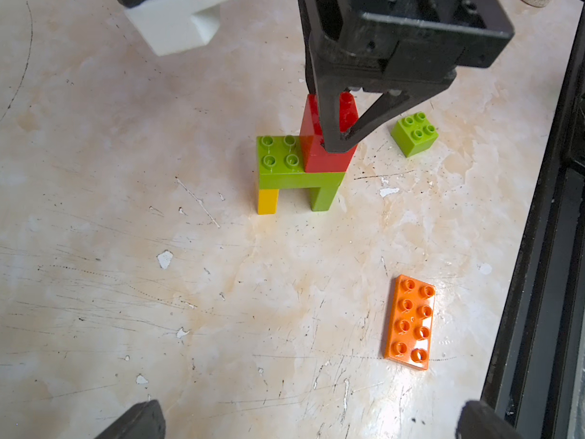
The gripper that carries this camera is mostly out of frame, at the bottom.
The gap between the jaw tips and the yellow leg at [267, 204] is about 188 mm.
